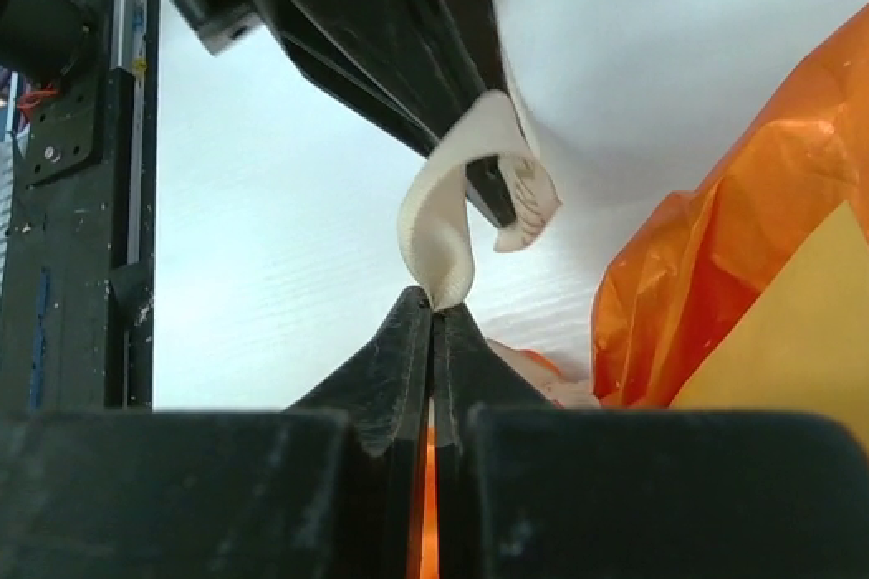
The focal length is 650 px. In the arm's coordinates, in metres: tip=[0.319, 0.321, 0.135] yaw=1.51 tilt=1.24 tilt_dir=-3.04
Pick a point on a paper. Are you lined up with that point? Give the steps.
Paper: pixel (828, 344)
Where the gripper would land, going straight down: (562, 365)
Offset right in the picture ≈ 0.079 m
Offset up in the picture ≈ -0.012 m, ignoring height (the point only appears above the landing spot because of the viewpoint)
Picture right, in the arm's axes = (cos(yaw), sin(yaw)) = (cos(1.51), sin(1.51)) = (0.061, 0.998)
Picture up, in the arm's axes = (-sin(yaw), cos(yaw)) = (-0.998, 0.061)
Move = offset right × picture right + offset up × picture up = 0.079 × (0.061, 0.998) + (-0.012) × (-0.998, 0.061) = (0.017, 0.078) m
Goal = tip + move = (0.319, 0.321) + (0.017, 0.078) = (0.336, 0.399) m
Length of the move = √(0.017² + 0.078²) = 0.080 m
Lined up (within 0.02 m)? 0.080 ≥ 0.02, so no
